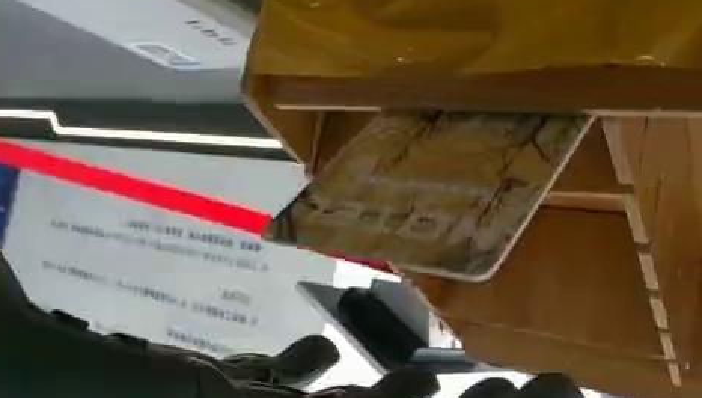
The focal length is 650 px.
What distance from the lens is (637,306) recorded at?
0.23 meters

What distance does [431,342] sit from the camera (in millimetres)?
1301

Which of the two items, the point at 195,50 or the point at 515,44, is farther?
the point at 195,50

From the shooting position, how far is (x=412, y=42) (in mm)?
160

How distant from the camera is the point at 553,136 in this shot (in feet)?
0.43

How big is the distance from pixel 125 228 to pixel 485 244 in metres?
4.39

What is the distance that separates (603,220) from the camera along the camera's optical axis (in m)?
0.24

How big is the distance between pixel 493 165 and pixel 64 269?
15.829ft

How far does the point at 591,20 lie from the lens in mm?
131

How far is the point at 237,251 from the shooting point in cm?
366.3

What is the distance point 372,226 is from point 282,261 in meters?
3.38

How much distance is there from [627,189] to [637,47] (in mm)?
36

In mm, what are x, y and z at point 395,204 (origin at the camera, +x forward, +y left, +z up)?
(129, -9, -1)

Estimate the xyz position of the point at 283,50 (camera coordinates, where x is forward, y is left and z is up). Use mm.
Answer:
(181, 18, 40)

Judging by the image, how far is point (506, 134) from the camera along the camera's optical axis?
0.14 m

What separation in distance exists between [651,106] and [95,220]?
4654 millimetres

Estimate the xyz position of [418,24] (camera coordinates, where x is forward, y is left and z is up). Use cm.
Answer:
(16.0, -1.7, 4.2)

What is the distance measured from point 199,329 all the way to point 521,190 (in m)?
3.73

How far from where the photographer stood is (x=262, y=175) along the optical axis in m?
3.75
